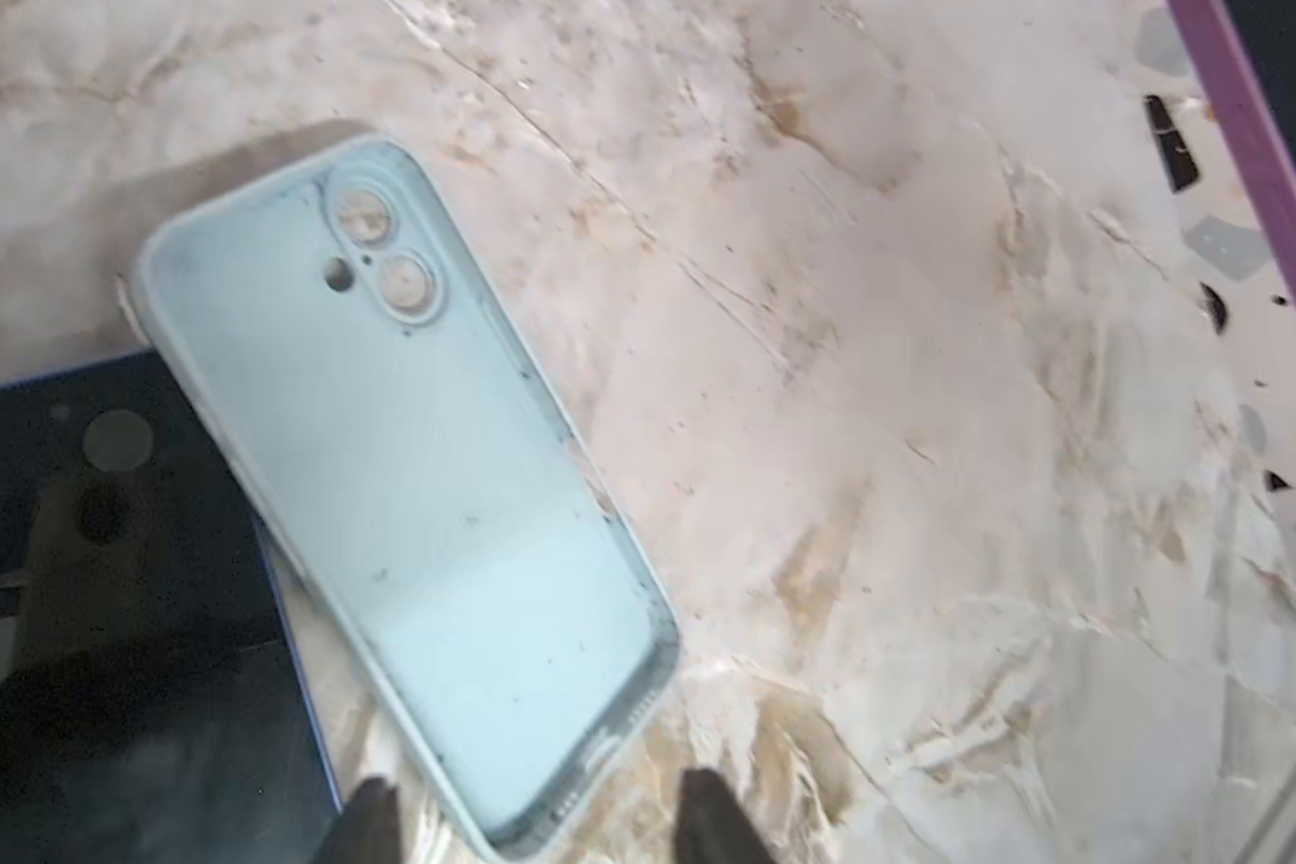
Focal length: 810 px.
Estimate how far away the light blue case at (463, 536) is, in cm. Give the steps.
Actual size ≈ 15.5 cm
Edges: (244, 187), (606, 763)
Apparent size = √((606 − 244)² + (763 − 187)²) = 680 px
Distance = focal length × actual size / apparent size = 810 × 15.5 / 680 = 18.5 cm
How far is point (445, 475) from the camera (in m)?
0.197
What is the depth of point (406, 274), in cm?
20.4
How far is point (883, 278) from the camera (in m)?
0.294
